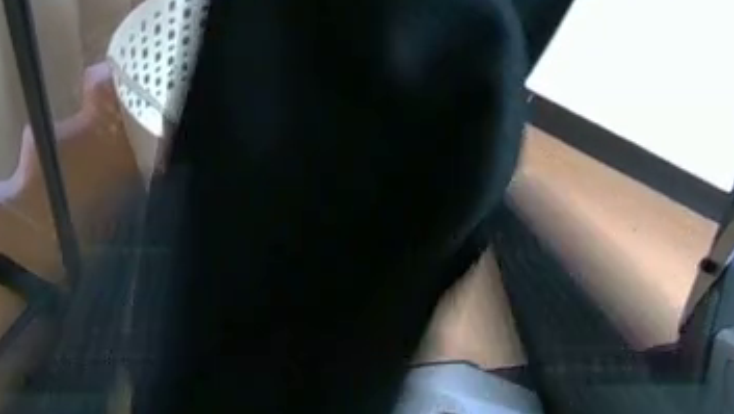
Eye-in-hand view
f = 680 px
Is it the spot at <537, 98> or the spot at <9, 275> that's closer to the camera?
the spot at <9, 275>
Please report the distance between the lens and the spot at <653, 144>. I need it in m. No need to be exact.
approx. 1.6m
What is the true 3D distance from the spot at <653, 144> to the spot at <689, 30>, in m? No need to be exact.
approx. 0.3m
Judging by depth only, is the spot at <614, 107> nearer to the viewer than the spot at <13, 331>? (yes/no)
no
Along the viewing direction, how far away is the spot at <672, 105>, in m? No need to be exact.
approx. 1.5m
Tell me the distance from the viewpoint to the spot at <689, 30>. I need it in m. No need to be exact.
approx. 1.4m
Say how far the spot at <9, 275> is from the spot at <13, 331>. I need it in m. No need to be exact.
approx. 0.1m
